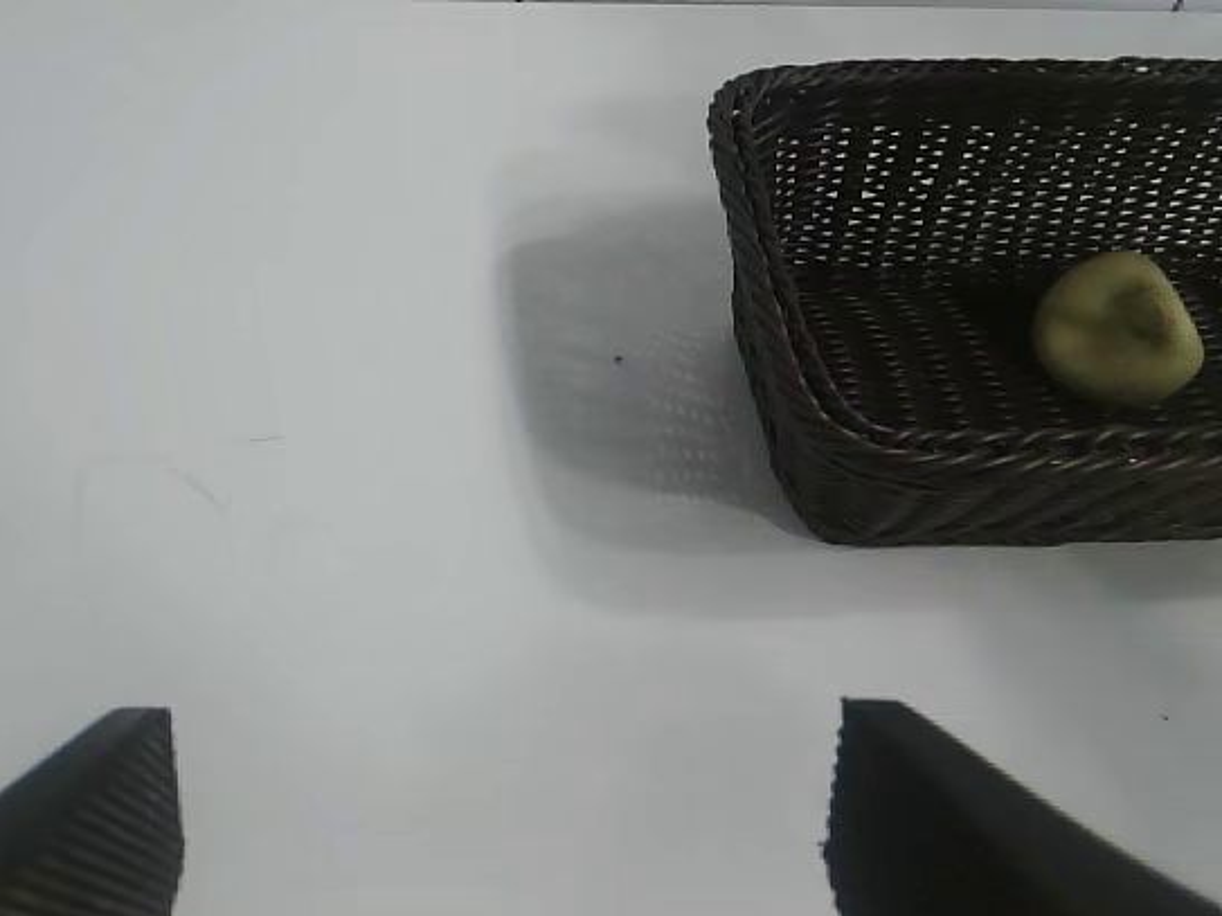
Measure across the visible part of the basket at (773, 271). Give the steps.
True size: about 18.5 cm
Edges: (963, 59), (970, 543)
Size in the image = sqrt((970 - 963)^2 + (543 - 59)^2) = 484 px
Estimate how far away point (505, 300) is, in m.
0.51
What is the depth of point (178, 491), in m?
0.44
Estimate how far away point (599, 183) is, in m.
0.57
